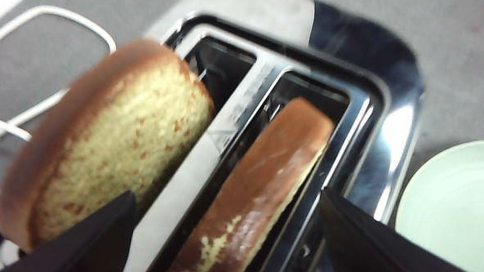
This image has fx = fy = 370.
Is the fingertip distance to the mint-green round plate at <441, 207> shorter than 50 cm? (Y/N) Y.
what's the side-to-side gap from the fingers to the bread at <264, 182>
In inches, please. 0.4 to the right
